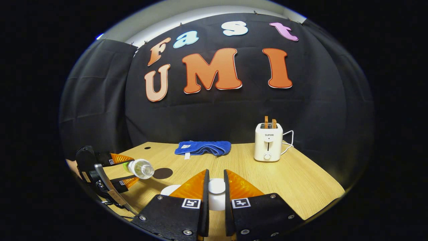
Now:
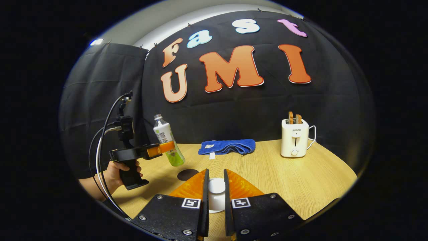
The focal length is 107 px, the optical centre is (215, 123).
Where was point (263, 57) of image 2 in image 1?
[245, 60]
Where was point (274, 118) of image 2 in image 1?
[250, 122]
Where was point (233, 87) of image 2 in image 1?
[212, 89]
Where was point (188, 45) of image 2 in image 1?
[175, 45]
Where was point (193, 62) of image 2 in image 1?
[176, 63]
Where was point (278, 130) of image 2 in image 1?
[253, 134]
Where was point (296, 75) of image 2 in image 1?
[277, 79]
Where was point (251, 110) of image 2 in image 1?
[227, 112]
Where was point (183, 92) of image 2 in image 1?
[163, 92]
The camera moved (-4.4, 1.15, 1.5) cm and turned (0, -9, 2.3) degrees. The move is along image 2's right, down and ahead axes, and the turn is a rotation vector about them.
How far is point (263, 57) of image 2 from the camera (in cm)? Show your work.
Match in image 1: (245, 60)
Lens distortion: too large to triangulate
Depth ≈ 45.6 cm
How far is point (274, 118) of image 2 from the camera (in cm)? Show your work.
Match in image 1: (250, 122)
Lens distortion: too large to triangulate
Depth ≈ 55.4 cm
